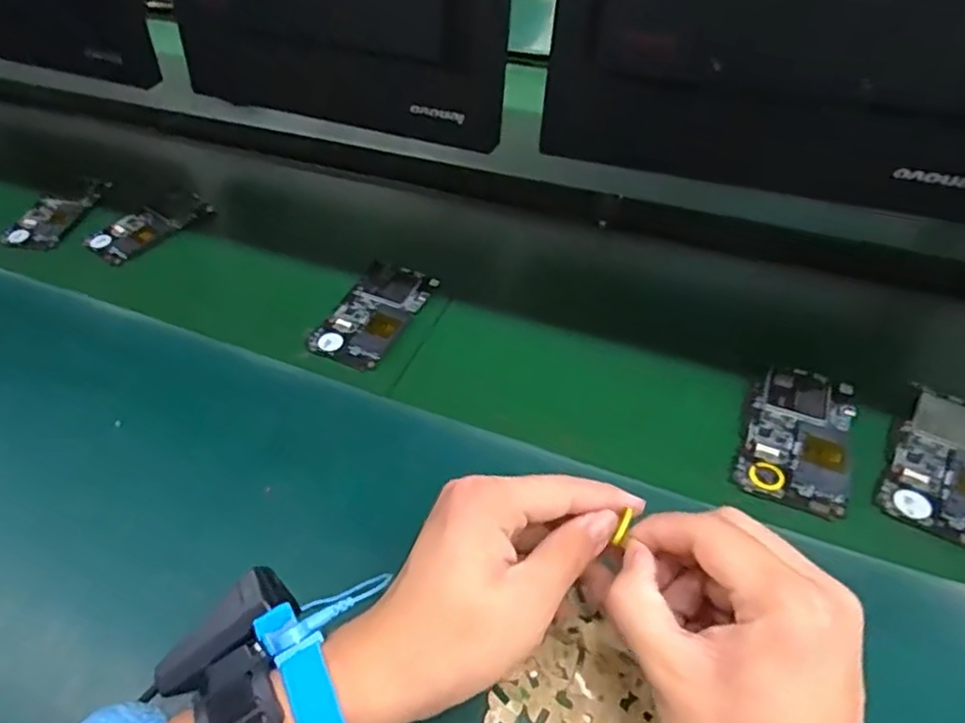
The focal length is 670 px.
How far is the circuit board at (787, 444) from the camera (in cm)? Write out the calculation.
Edge pixels: (811, 372), (786, 505)
Real size ≈ 9.3 cm
Apparent size = √((811 − 786)² + (505 − 372)²) = 135 px
Distance from the camera = focal length × real size ÷ apparent size = 670 × 9.3 ÷ 135 = 46.2 cm
